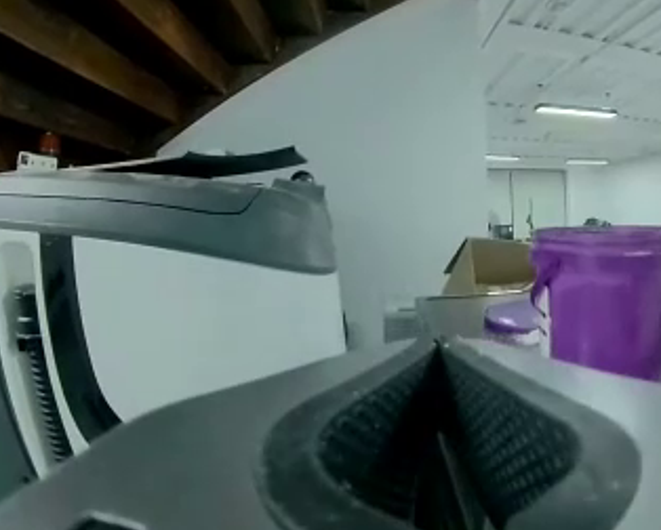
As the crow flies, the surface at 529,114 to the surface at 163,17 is 13 feet.
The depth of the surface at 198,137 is 5 feet.
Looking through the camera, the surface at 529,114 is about 10 feet away.
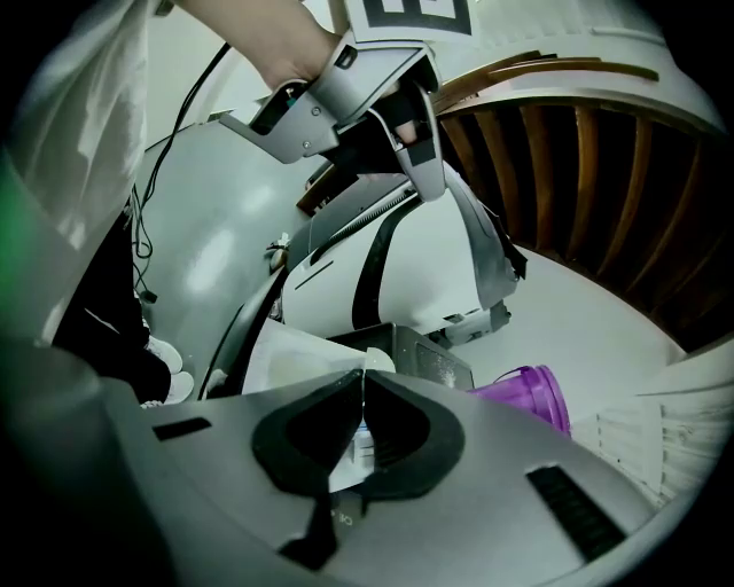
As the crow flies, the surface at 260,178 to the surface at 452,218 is 5 feet.
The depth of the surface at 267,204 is 4 feet.
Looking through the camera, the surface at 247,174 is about 4 feet away.
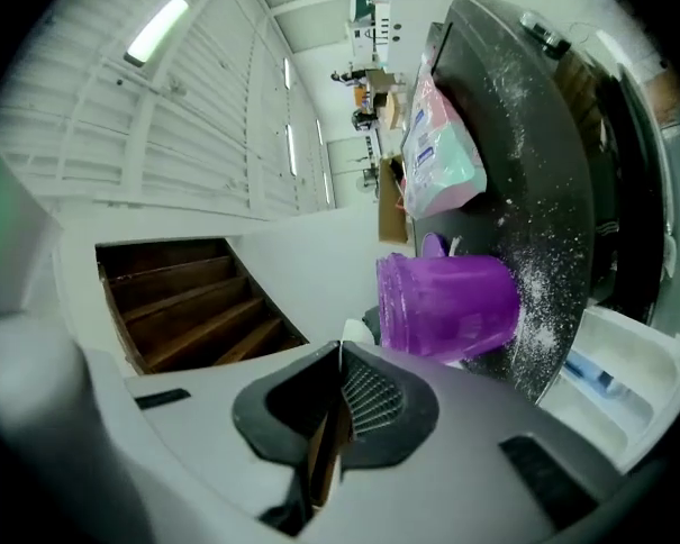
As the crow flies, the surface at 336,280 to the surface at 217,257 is 4 feet.
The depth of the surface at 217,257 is 5 feet.
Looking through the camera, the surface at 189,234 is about 4 feet away.
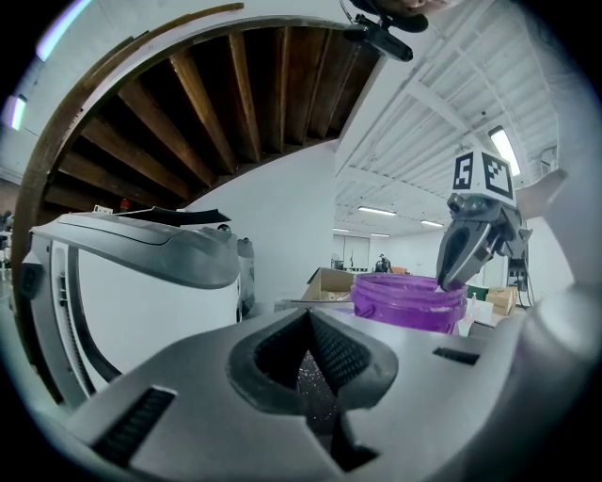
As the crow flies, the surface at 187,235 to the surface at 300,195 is 5 feet.
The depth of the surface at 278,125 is 3 feet.
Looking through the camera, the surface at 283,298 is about 3 feet away.
